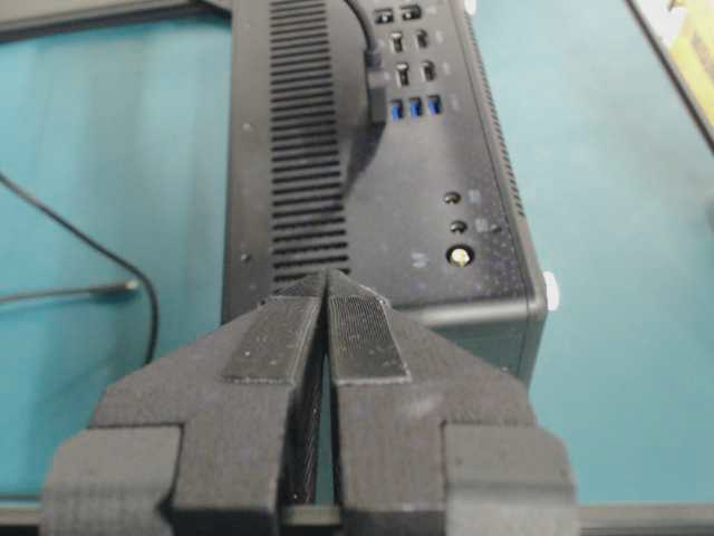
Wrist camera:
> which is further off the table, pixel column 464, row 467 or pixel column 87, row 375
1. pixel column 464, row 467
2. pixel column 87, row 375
1. pixel column 464, row 467
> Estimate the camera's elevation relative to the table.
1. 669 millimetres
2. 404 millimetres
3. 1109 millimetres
2. 404 millimetres
